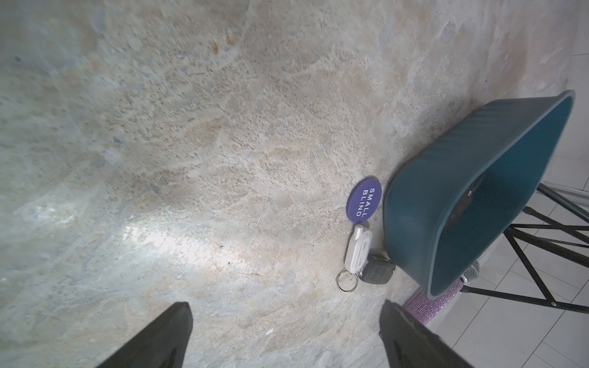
Camera distance of the spot at pixel (115, 23)? Tell me briefly.
Estimated at 3.4 in.
Give me the range from the camera to the spot at pixel (236, 144). Tell me briefly.
5.1 in or so.
i need the depth for the spot at pixel (267, 19)
Tell me briefly.
It's about 4.4 in away.
How do the spot at pixel (78, 165) and the spot at pixel (426, 165) compare, which is closer to the camera? Tell me briefly.
The spot at pixel (78, 165) is closer.
